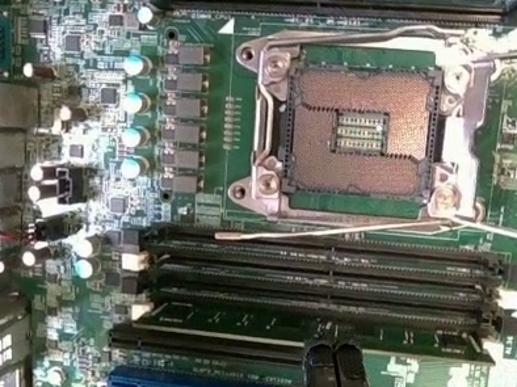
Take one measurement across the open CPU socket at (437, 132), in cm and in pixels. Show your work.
Actual size ~ 7.1 cm
Edges: (431, 218), (446, 32)
Size in the image = sqrt((446 - 431)**2 + (218 - 32)**2) = 187 px
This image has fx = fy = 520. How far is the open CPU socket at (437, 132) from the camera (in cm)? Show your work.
Distance from the camera = focal length * actual size / size in the image = 520 * 7.1 / 187 = 19.7 cm
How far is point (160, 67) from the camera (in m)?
0.21
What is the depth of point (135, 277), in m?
0.21
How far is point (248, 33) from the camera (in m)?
0.20
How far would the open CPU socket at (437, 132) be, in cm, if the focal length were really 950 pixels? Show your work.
Distance from the camera = focal length * actual size / size in the image = 950 * 7.1 / 187 = 36.1 cm
